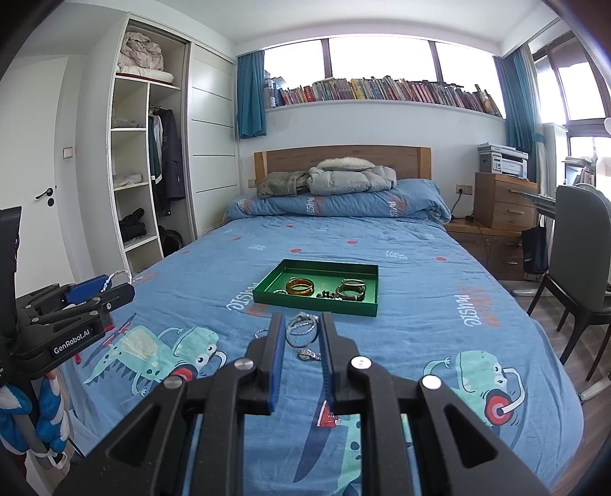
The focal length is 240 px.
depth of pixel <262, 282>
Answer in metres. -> Estimated at 0.614 meters.
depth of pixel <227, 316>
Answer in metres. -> Estimated at 0.521 meters.
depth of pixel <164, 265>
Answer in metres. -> Estimated at 0.895 meters.
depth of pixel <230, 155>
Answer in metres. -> Estimated at 2.012 meters.
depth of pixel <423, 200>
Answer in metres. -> Estimated at 1.357 meters.
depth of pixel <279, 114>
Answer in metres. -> Estimated at 1.888 meters.
